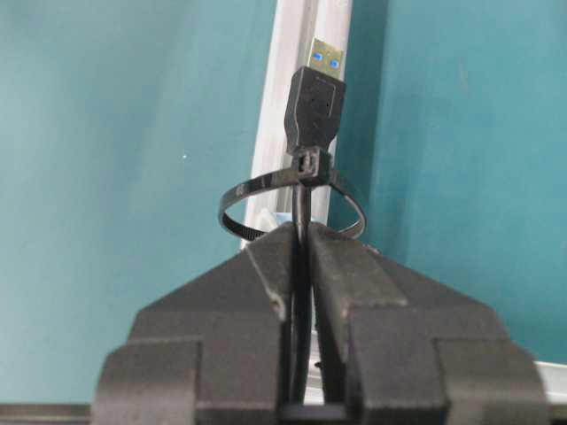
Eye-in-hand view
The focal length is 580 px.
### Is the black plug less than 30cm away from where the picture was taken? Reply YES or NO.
YES

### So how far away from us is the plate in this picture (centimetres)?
not visible

